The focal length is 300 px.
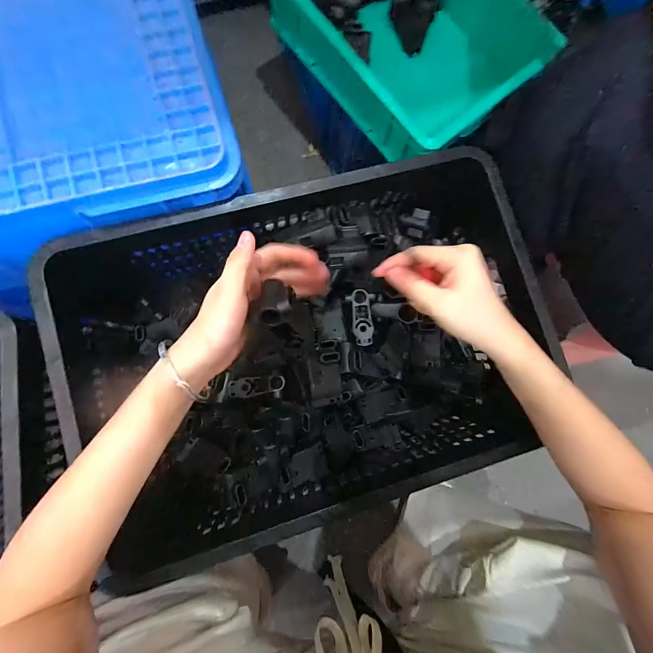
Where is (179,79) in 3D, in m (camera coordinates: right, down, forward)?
(-0.152, -0.255, 0.315)

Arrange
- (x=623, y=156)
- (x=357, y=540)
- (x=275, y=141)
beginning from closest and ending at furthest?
(x=623, y=156) → (x=357, y=540) → (x=275, y=141)

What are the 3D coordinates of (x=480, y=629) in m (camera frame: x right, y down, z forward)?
(0.158, 0.310, 0.311)

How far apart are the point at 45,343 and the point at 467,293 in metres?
0.404

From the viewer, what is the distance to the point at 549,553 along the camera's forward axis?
29.6 cm

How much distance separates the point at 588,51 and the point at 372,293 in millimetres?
329

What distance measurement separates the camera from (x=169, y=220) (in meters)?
0.334

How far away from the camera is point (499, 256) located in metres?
0.400

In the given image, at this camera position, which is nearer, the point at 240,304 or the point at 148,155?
the point at 240,304

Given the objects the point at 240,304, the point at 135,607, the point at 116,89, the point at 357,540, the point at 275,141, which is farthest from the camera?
the point at 275,141

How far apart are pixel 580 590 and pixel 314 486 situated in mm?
263

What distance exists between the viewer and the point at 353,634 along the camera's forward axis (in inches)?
15.05

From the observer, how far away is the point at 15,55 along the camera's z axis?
0.300 metres

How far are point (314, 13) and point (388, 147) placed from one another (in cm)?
17.7

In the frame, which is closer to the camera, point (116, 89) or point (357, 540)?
point (116, 89)

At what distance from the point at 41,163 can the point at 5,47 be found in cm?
12.6

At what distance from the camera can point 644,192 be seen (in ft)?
1.115

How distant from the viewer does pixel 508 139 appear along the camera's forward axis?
410 mm

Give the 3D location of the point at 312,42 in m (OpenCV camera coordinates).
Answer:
(-0.019, -0.385, 0.413)

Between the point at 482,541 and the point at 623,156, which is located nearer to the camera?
the point at 623,156

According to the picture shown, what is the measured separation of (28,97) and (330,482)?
51.9cm

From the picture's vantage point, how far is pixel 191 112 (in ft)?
1.021

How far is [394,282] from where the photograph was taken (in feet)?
0.857
